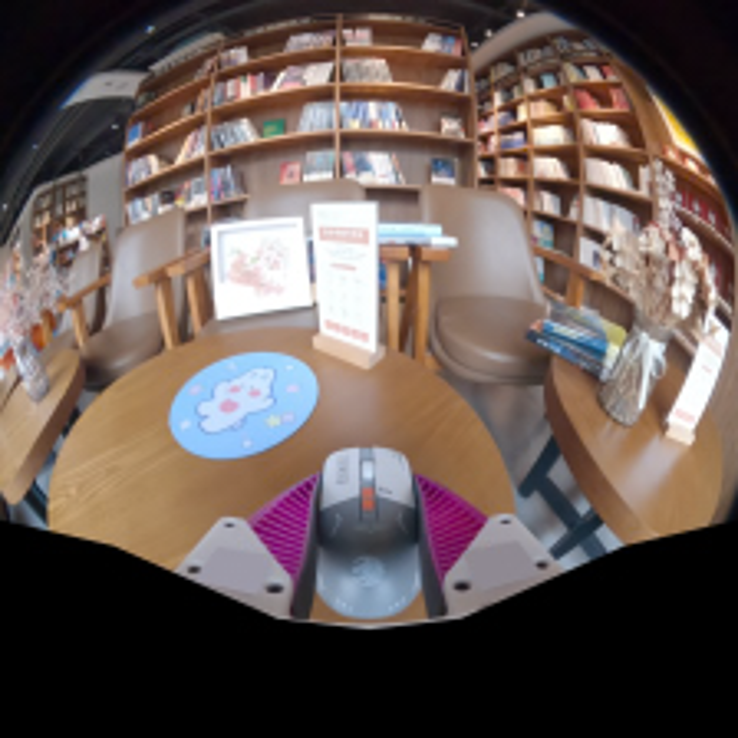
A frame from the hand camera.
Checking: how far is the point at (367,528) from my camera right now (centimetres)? about 11.1cm
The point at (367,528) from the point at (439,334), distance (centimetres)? about 68.8cm
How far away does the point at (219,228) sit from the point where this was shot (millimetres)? about 685mm
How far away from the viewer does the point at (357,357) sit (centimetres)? about 40.0cm
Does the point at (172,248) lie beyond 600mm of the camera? yes
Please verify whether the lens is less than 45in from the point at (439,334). yes
